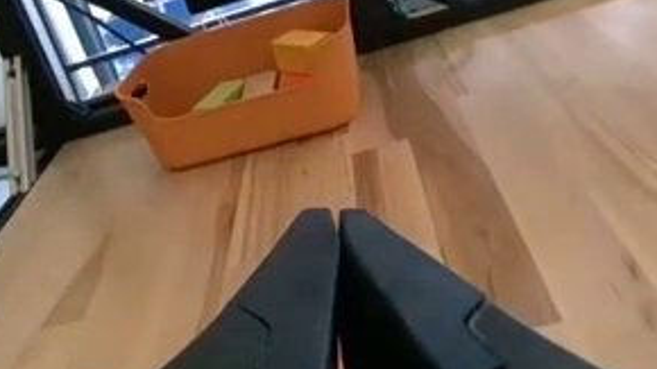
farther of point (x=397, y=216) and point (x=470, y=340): point (x=397, y=216)
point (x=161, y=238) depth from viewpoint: 0.53 metres
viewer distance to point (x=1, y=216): 0.66 metres
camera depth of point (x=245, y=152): 0.62 metres
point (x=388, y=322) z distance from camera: 0.08 metres
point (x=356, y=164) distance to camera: 0.55 metres
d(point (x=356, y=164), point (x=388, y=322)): 0.47 metres
